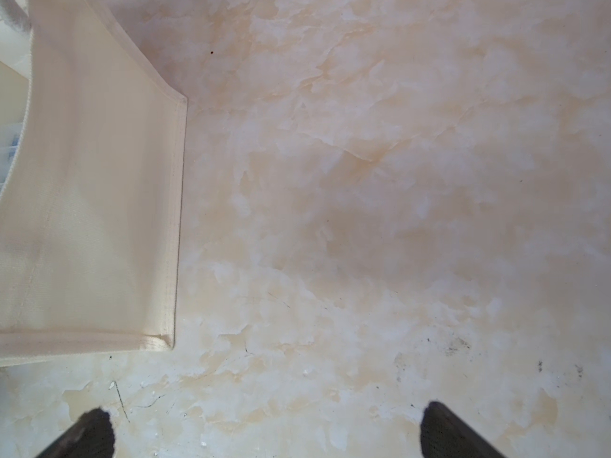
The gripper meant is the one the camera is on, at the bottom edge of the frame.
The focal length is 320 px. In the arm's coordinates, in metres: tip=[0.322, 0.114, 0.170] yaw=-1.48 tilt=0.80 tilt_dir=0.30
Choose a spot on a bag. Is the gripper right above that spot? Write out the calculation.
Bag: pixel (68, 287)
Spot straight below the gripper: (314, 386)
Gap right in the picture ≈ -0.141 m
Gap up in the picture ≈ 0.056 m
Picture right, in the arm's axes = (cos(yaw), sin(yaw)) = (cos(-1.48), sin(-1.48)) = (0.091, -0.996)
Picture up, in the arm's axes = (-sin(yaw), cos(yaw)) = (0.996, 0.091)
Move = gap right × picture right + gap up × picture up = -0.141 × (0.091, -0.996) + 0.056 × (0.996, 0.091) = (0.043, 0.146) m
Target = tip + move = (0.322, 0.114) + (0.043, 0.146) = (0.365, 0.260) m
Distance to move = √(0.043² + 0.146²) = 0.152 m
Lined up (within 0.02 m)? 0.152 ≥ 0.02, so no
